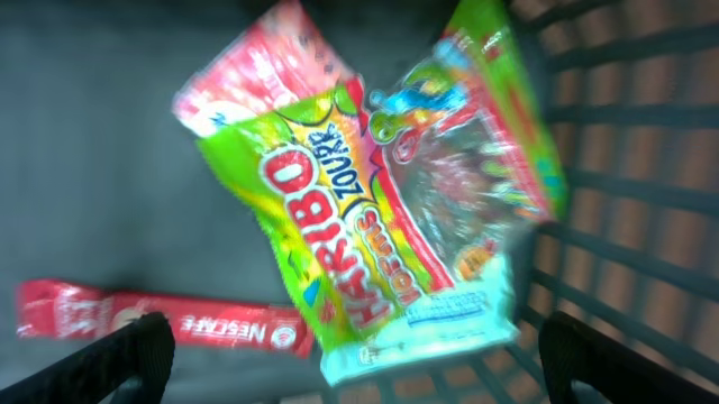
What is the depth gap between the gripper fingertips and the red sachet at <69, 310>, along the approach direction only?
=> 7.8 centimetres
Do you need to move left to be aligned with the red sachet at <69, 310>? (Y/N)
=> Y
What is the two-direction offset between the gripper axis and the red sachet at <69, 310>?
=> left by 15.6 centimetres / down by 6.5 centimetres
